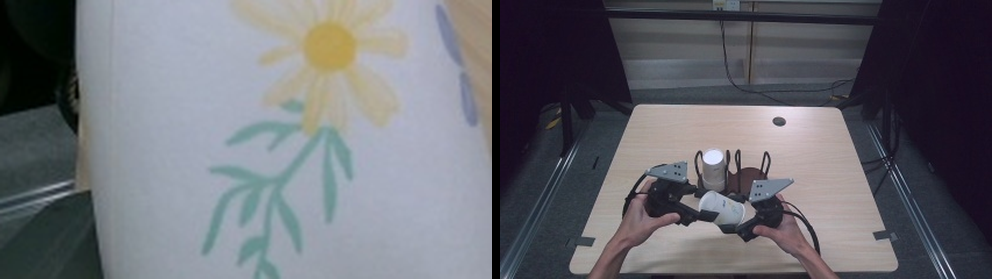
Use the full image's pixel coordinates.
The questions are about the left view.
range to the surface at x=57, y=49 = 88 mm
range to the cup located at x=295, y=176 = 61 mm
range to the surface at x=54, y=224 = 84 mm
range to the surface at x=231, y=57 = 63 mm
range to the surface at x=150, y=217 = 67 mm
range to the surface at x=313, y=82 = 62 mm
